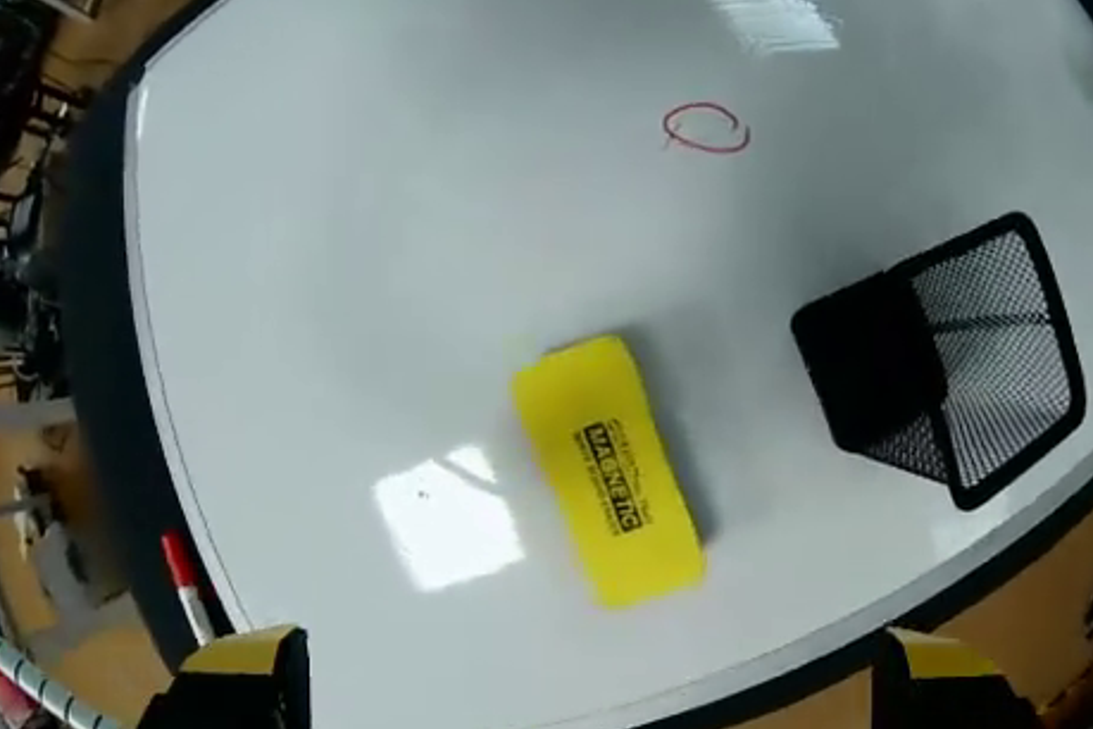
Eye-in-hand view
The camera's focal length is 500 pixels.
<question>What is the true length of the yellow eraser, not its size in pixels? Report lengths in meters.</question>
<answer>0.107 m.</answer>
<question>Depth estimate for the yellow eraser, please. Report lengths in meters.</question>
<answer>0.197 m.</answer>
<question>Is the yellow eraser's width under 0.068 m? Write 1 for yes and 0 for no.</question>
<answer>1</answer>
